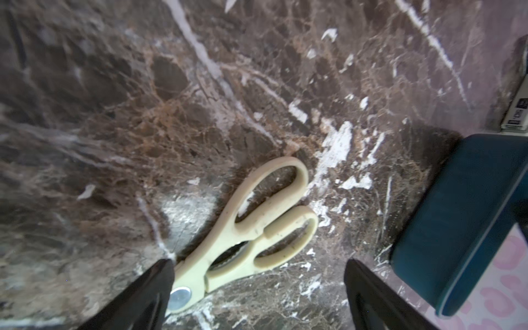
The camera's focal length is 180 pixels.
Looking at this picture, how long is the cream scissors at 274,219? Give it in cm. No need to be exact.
It measures roughly 11 cm.
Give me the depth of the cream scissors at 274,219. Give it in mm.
136 mm, roughly.
